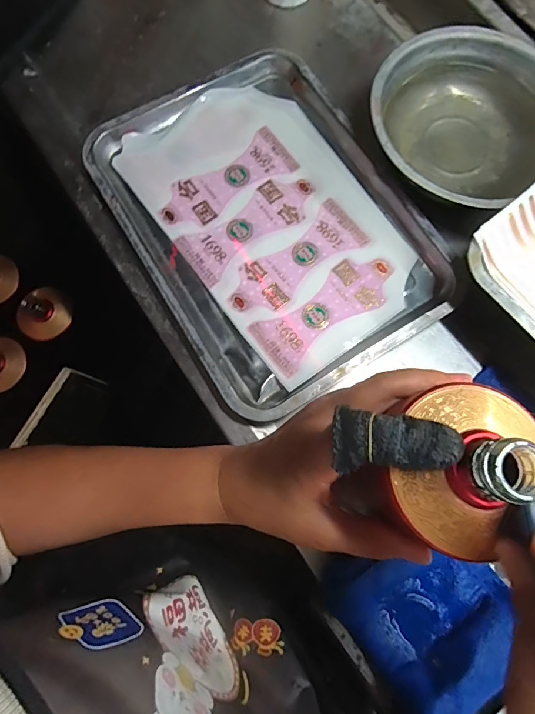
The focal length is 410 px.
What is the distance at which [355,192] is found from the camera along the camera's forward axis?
415 millimetres

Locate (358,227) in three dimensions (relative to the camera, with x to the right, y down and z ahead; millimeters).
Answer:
(92, -130, 409)

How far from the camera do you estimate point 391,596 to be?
30.8 cm

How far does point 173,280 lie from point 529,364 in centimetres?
35.8

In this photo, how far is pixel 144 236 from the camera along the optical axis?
0.392 meters

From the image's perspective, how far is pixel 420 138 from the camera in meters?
0.428

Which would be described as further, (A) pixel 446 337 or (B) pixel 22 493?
(A) pixel 446 337

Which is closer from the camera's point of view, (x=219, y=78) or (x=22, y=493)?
(x=22, y=493)

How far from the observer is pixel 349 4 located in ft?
1.594

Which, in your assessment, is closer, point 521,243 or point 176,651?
point 176,651

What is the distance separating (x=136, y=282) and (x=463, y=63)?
404 mm

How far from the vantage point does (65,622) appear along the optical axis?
220 millimetres

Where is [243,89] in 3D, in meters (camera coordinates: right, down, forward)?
(-0.027, -0.292, 0.442)

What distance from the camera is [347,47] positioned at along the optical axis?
471 mm

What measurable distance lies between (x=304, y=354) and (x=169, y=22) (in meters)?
0.435

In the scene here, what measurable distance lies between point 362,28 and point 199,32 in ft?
0.638

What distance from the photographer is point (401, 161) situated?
0.372 meters

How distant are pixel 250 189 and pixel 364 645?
0.418 meters

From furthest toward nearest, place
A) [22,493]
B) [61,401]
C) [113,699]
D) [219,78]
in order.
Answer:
1. [61,401]
2. [219,78]
3. [22,493]
4. [113,699]

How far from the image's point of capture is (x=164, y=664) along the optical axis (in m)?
0.223

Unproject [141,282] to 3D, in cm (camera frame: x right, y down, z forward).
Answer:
(-12.1, -7.2, 38.9)

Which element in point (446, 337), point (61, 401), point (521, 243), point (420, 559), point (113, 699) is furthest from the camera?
point (61, 401)

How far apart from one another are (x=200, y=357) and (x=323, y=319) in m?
0.122
